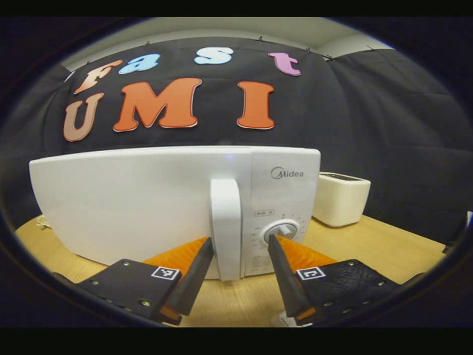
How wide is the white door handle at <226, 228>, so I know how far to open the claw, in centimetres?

about 2.3 cm

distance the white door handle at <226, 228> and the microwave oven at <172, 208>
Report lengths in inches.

about 2.0 in

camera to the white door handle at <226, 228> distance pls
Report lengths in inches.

about 4.6 in

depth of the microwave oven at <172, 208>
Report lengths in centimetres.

about 13.0 cm

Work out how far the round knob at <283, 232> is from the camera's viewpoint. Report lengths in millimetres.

about 144 mm

